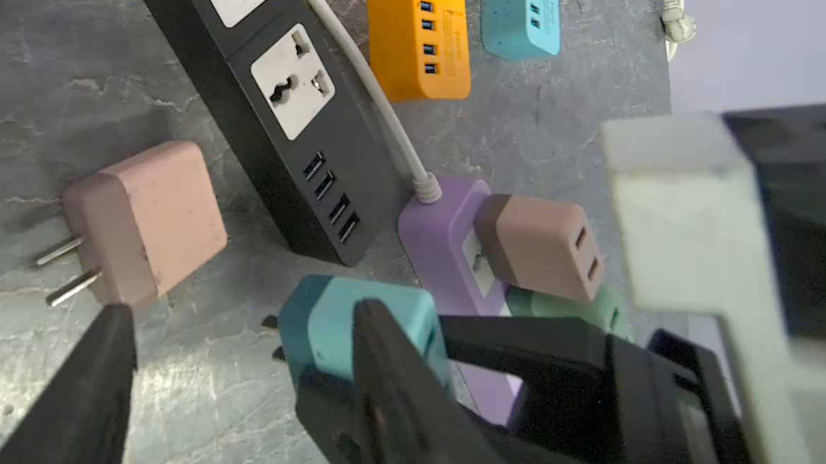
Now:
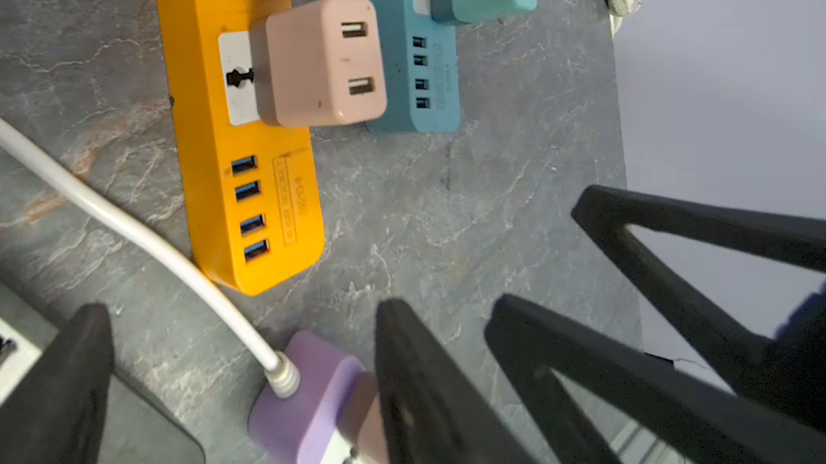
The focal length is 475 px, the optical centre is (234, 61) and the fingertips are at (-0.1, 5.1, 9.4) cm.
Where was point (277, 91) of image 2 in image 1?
out of view
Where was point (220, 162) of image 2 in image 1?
out of view
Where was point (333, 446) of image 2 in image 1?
[470, 239]
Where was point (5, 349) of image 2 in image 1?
[303, 49]
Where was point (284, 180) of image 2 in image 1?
[448, 29]
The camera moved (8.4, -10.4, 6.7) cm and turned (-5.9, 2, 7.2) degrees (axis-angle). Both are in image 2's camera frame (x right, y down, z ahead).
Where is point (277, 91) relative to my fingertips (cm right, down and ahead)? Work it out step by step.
Match in image 1: out of view, so can't triangulate
Depth by eye ≈ 17.7 cm
Right of the camera = (x - centre x) * depth / focal length = (277 - 234) * 17.7 / 475 = 1.6 cm
Down from the camera = (y - centre y) * depth / focal length = (91 - 61) * 17.7 / 475 = 1.1 cm
Offset = (right, down, depth) - fingertips = (1.6, 1.1, 17.7) - (-0.1, 5.1, 9.4) = (1.7, -4.0, 8.3) cm
Would the fingertips close on that exact spot? no
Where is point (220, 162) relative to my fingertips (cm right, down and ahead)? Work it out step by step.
Match in image 1: out of view, so can't triangulate
Depth by eye ≈ 17.9 cm
Right of the camera ≈ -0.5 cm
Down from the camera ≈ 3.6 cm
Offset = (right, down, depth) - fingertips = (-0.5, 3.6, 17.9) - (-0.1, 5.1, 9.4) = (-0.4, -1.5, 8.5) cm
Would the fingertips close on that exact spot? no
